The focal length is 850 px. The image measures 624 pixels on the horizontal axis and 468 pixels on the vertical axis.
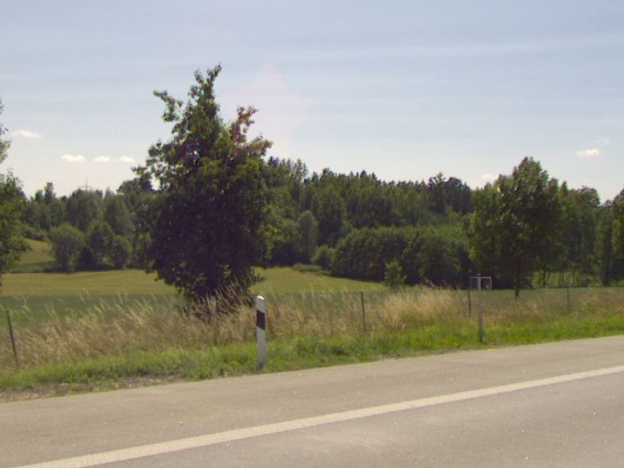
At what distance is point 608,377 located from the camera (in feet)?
41.7

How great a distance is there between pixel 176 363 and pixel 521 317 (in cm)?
1576

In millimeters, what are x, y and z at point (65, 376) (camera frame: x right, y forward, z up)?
(-3442, 11462, -1919)

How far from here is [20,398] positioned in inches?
377

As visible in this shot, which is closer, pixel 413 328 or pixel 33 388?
pixel 33 388

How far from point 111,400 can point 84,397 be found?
40 cm

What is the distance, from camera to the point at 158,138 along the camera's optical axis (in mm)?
29437

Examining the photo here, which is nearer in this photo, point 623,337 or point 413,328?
point 413,328

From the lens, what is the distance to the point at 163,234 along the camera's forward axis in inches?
1135

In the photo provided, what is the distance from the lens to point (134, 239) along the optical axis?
91.7ft

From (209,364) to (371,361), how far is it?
2.93 m

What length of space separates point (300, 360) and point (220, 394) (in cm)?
364

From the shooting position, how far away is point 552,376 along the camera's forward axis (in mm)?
12557

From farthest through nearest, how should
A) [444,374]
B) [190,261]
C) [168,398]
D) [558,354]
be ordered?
[190,261]
[558,354]
[444,374]
[168,398]

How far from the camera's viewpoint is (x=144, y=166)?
29.2 metres

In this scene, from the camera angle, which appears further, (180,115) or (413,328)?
(180,115)

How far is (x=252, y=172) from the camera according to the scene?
27571 mm

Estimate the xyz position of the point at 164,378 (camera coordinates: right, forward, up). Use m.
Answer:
(-2.08, 11.81, -1.97)

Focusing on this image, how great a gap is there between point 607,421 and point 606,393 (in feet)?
6.58

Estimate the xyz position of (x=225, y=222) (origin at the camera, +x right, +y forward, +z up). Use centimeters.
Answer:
(-284, 2766, 37)

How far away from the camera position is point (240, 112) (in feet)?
95.4

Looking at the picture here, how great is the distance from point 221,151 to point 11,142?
7.33m

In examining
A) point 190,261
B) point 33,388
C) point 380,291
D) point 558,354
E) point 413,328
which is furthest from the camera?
point 190,261
